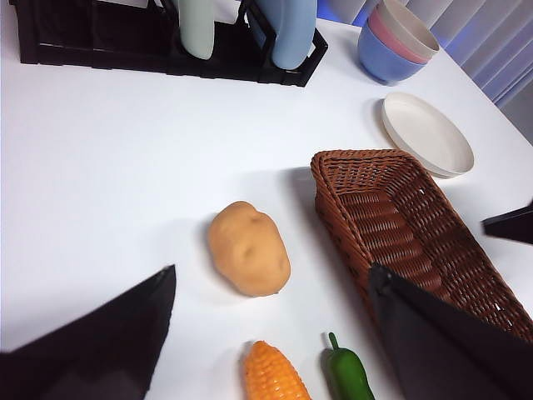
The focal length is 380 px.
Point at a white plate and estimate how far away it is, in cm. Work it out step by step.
Position in the image: (426, 134)
Opposite edges: (382, 102), (470, 169)
Size in pixels = √((470 − 382)² + (169 − 102)²) = 111 px
Actual size ≈ 19.6 cm
Depth = focal length × actual size / size in pixels = 380 × 19.6 / 111 = 67.1 cm
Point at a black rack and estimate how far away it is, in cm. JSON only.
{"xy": [126, 50], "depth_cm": 47.4}
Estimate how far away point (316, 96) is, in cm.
64.9
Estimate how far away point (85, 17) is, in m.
0.476
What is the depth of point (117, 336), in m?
0.090
